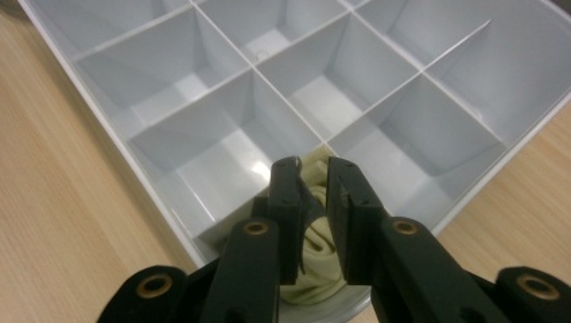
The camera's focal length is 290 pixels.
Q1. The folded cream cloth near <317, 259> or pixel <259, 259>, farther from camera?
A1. The folded cream cloth near <317, 259>.

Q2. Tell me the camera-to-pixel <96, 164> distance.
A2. 19.7 centimeters.

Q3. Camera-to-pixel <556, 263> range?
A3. 19.3 centimeters.

